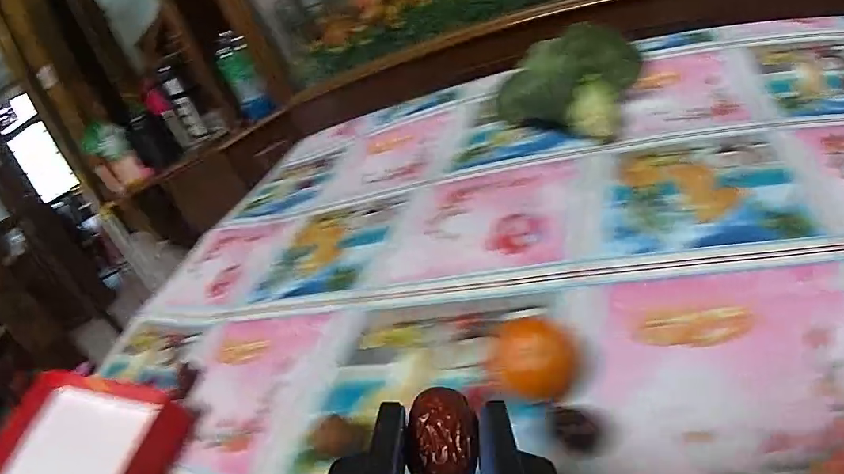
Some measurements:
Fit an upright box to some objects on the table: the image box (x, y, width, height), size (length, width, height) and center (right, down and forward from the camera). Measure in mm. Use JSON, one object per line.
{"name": "dark brown dried fruit", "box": [549, 407, 54, 48], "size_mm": [18, 13, 17], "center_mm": [58, 72, 163]}
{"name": "orange fruit", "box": [489, 317, 89, 84], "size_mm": [32, 26, 32], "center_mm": [47, 54, 188]}

